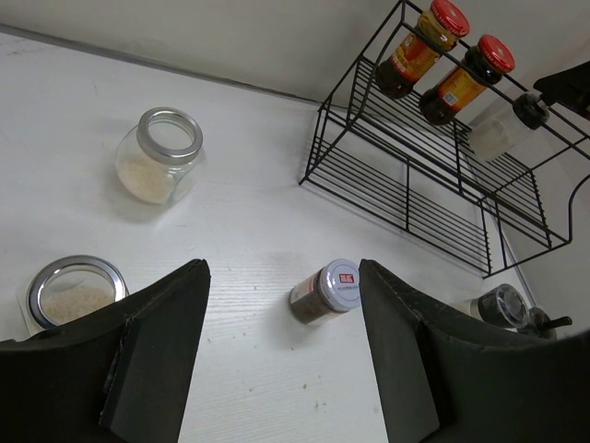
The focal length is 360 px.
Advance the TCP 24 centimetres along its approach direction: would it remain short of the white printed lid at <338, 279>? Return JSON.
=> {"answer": false}
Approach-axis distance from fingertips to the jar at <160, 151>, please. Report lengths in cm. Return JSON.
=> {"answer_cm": 21.7}
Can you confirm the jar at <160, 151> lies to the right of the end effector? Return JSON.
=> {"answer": false}
